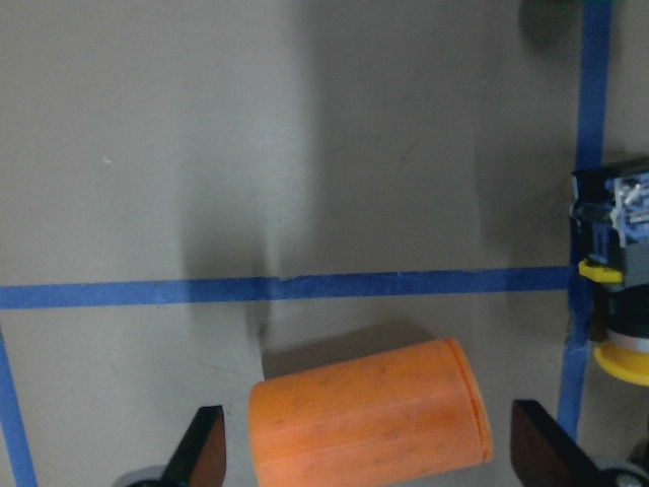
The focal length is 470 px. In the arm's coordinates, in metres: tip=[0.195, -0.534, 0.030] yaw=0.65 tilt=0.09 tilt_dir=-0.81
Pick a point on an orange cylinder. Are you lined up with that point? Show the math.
Orange cylinder: at (392, 416)
Spot straight below the gripper: (363, 414)
Gap right in the image ≈ 0.010 m
Gap up in the image ≈ 0.000 m
Image right, in the arm's axes = (cos(yaw), sin(yaw)) = (cos(0.65), sin(0.65)) = (0.796, 0.605)
Image up, in the arm's axes = (-sin(yaw), cos(yaw)) = (-0.605, 0.796)
Move = gap right × image right + gap up × image up = 0.010 × (0.796, 0.605) + 0.000 × (-0.605, 0.796) = (0.008, 0.006) m
New position = tip + move = (0.195, -0.534) + (0.008, 0.006) = (0.203, -0.528) m
Distance to move = √(0.008² + 0.006²) = 0.010 m
Lined up (within 0.02 m)? 0.010 < 0.02, so yes
